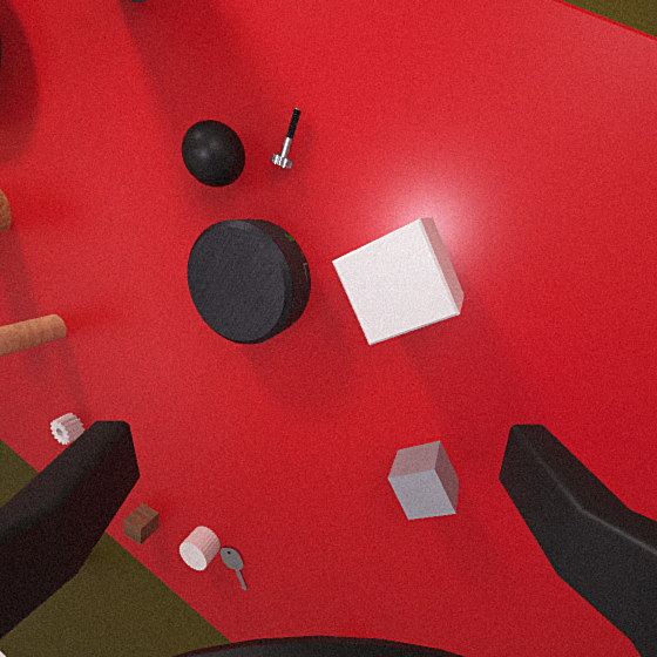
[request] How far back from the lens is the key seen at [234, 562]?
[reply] Approx. 382 millimeters.
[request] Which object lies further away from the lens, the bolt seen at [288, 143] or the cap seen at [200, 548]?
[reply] The cap.
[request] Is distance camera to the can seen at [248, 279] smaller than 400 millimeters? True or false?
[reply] True.
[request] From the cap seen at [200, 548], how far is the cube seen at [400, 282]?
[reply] Approx. 346 millimeters.
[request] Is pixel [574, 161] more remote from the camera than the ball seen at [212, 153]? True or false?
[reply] False.
